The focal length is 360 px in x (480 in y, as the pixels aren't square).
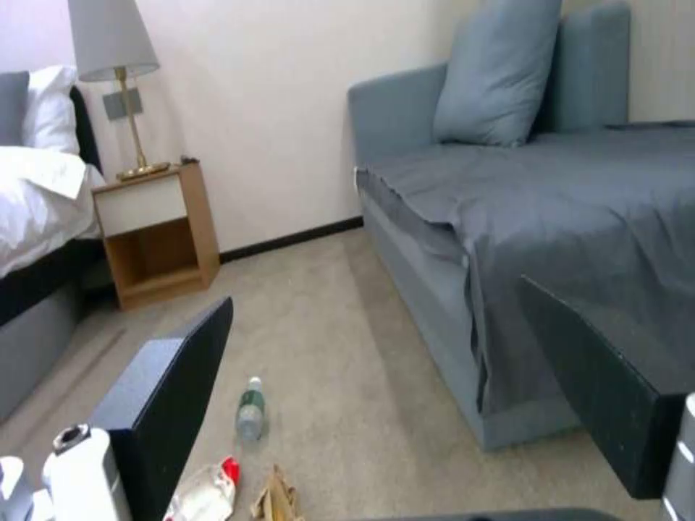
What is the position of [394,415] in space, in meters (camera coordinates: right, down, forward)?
(0.100, 0.253, 0.753)

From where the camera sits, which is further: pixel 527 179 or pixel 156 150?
pixel 156 150

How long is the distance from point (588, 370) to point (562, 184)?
2.185 feet

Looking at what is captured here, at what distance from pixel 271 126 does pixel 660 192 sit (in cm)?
167.4

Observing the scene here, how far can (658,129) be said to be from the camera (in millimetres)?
891

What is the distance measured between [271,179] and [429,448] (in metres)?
1.515

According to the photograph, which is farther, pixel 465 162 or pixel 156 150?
pixel 156 150

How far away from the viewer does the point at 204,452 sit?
2.544 feet

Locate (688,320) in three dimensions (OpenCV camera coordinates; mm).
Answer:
(499, 71, 518)

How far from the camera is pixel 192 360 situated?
0.093 metres

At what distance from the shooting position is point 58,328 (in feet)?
4.474

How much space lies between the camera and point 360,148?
181.0cm

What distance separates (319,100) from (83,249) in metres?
1.217

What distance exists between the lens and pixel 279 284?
5.113ft

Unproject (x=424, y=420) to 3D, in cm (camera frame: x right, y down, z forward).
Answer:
(15.8, 25.1, 72.8)

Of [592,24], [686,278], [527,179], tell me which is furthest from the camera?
[592,24]

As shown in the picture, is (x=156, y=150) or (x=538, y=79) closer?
(x=538, y=79)

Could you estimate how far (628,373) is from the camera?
0.082 metres

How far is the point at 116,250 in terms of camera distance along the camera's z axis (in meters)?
1.639

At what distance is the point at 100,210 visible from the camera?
1540mm

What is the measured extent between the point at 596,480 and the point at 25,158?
178.0 cm

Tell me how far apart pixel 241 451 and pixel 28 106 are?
1598 millimetres

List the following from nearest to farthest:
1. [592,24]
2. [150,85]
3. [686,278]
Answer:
[686,278]
[592,24]
[150,85]
